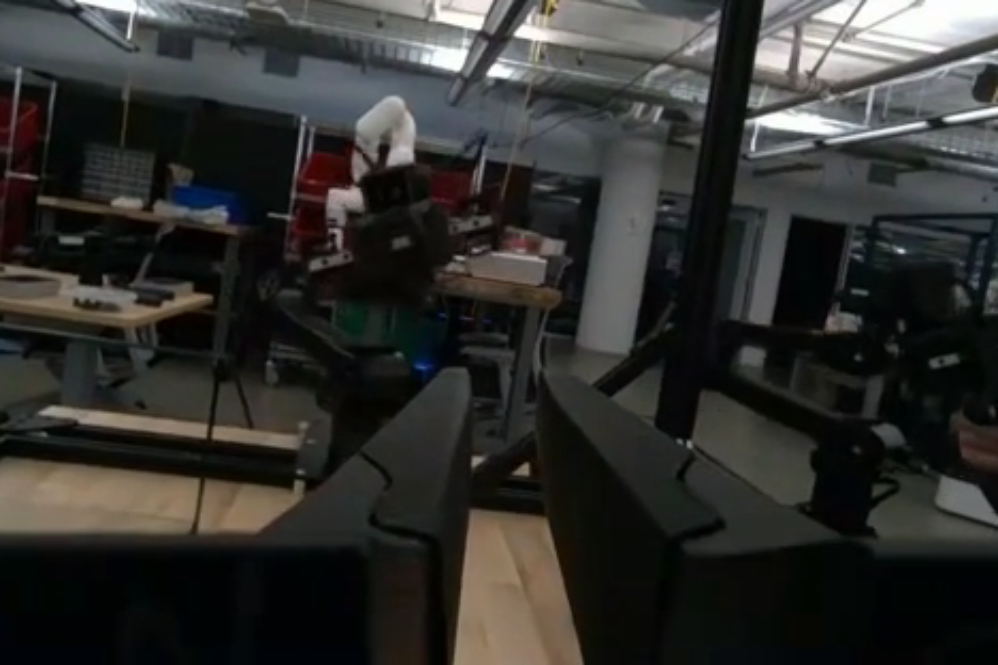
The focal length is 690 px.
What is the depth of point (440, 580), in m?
0.061
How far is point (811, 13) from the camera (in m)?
3.752
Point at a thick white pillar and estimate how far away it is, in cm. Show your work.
Position in the image: (630, 167)
Edge pixels: (594, 235), (648, 243)
Size in the image = √((648 − 594)² + (243 − 235)²) = 55 px
Actual size ≈ 40.4 cm
Distance = focal length × actual size / size in the image = 690 × 40.4 / 55 = 506.8 cm
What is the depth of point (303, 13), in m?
4.717
